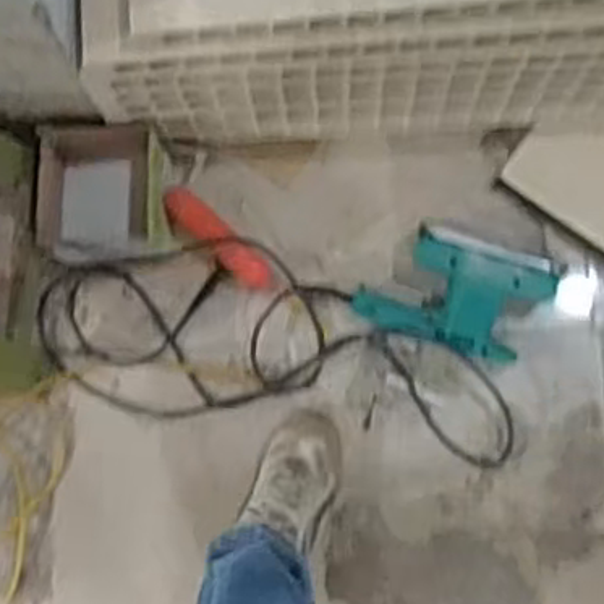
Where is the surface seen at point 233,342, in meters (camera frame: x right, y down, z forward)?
(-0.086, 0.051, 1.339)

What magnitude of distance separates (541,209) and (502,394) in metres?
0.24

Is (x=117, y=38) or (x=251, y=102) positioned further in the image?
(x=251, y=102)

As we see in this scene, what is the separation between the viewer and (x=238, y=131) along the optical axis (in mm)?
1289

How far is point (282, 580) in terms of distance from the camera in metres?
1.10

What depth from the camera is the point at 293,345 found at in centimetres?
133.7

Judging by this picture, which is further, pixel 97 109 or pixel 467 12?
pixel 97 109

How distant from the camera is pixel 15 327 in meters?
1.32

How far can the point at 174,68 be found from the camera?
1109mm

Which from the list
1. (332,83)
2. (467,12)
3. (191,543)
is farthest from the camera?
(191,543)

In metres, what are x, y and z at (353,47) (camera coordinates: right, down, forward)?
(0.053, -0.262, 1.091)

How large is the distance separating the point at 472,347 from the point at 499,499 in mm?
203

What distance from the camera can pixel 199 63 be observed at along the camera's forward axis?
3.610 ft

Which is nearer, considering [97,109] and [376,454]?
[97,109]

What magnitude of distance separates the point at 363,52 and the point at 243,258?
13.51 inches

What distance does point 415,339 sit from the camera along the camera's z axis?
4.361ft

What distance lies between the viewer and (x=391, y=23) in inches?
41.44

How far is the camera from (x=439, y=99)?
1207 mm

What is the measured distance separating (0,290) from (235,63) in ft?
1.51

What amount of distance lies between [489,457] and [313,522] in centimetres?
23.5

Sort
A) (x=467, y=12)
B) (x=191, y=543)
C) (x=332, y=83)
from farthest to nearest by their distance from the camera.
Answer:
1. (x=191, y=543)
2. (x=332, y=83)
3. (x=467, y=12)

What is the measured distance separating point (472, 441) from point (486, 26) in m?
0.51

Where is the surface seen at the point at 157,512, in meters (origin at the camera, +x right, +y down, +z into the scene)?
(-0.181, 0.263, 1.322)
